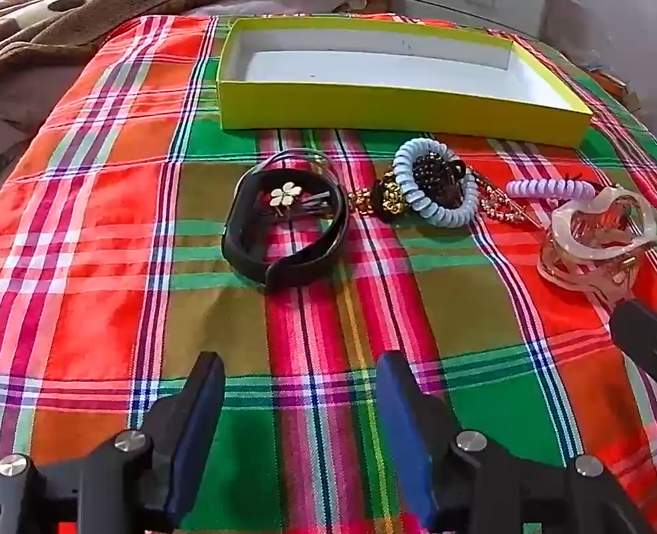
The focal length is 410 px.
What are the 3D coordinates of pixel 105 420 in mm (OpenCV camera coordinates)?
(-80, 57, 127)

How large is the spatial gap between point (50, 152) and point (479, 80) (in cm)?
35.8

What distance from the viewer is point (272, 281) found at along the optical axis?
16.6 cm

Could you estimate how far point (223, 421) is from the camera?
134mm

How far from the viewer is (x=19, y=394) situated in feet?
0.410

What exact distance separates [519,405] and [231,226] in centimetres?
14.1

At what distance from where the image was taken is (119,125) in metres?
0.249

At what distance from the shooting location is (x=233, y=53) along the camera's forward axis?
0.967 feet

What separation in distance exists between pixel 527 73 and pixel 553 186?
0.217m

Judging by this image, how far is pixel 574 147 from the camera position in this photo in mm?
282

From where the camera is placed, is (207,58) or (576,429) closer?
(576,429)

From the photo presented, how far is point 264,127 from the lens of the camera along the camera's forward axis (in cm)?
25.0

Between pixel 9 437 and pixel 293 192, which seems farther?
pixel 293 192

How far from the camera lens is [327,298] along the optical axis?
0.571 ft

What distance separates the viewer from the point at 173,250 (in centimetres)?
18.2

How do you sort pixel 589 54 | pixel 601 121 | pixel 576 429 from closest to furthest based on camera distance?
pixel 576 429
pixel 601 121
pixel 589 54

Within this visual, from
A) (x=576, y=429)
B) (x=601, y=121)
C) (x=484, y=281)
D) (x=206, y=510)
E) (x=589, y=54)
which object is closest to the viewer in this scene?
(x=206, y=510)

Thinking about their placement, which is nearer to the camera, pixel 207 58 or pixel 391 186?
pixel 391 186

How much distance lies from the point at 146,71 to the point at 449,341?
31.7 cm

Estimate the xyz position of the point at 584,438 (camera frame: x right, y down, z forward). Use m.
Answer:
(0.105, 0.070, 0.135)

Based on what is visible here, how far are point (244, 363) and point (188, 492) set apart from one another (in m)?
0.078

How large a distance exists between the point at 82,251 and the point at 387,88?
196mm

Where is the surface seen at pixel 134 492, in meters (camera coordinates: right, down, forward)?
(-0.036, 0.044, 0.064)
